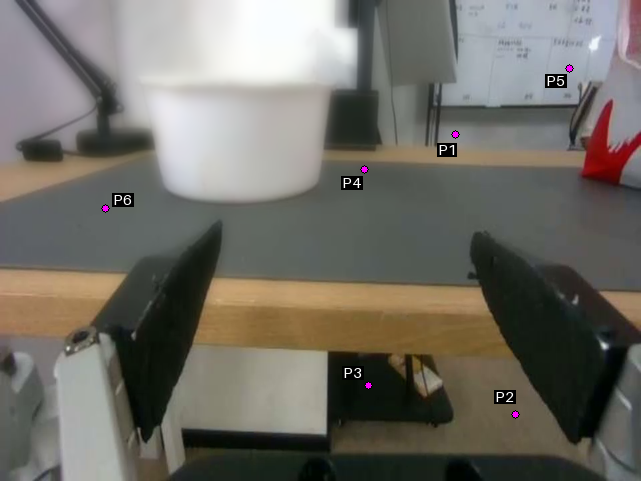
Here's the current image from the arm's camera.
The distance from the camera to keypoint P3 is 127.0 centimetres.
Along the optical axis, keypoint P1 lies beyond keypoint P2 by 161.3 centimetres.
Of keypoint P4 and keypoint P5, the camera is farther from keypoint P5.
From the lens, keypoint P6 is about 32.1 centimetres away.
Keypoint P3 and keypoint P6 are 112.7 centimetres apart.
